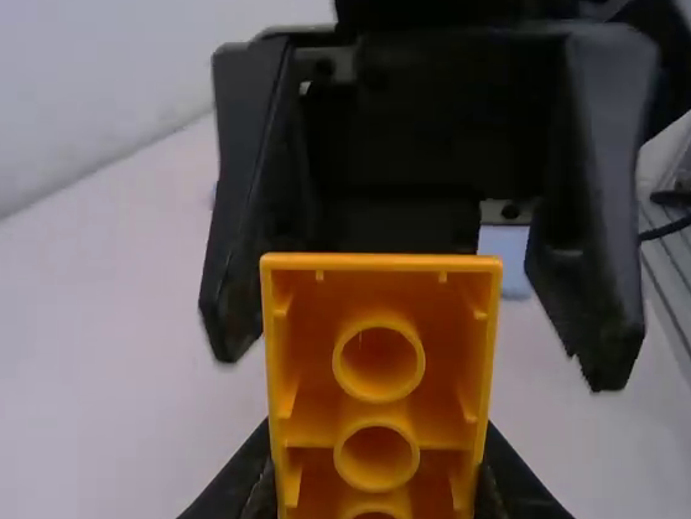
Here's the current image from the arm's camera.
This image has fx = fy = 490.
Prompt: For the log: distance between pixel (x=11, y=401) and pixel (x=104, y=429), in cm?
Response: 6.3 cm

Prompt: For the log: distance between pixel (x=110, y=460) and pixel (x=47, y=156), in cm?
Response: 38.4 cm

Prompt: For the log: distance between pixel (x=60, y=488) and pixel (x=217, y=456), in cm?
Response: 8.5 cm

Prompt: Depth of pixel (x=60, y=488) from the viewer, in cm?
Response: 27.1 cm

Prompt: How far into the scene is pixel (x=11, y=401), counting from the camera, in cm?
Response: 31.1 cm

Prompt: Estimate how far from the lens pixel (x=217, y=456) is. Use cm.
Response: 30.3 cm

